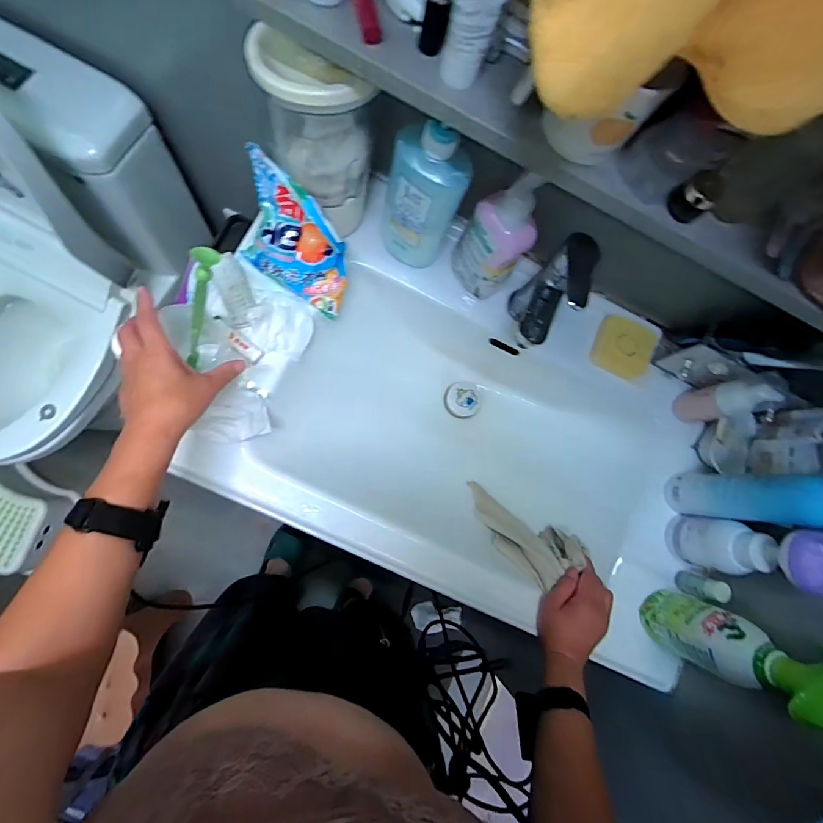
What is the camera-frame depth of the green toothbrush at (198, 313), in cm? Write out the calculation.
Opposite edges: (214, 249), (188, 365)
Actual size across the line of sight ≈ 13.2 cm
Size in the image = √((214 − 188)² + (365 − 249)²) = 119 px
Focal length ≈ 430 px
Distance = focal length × actual size / size in the image = 430 × 13.2 / 119 = 47.7 cm
